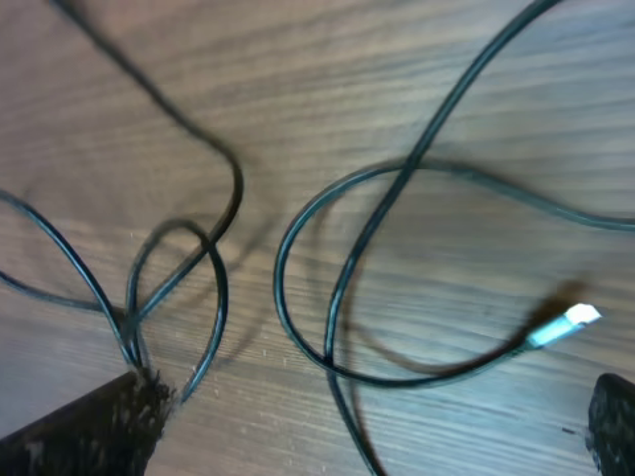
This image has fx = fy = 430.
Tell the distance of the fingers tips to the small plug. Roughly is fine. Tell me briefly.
approx 12 centimeters

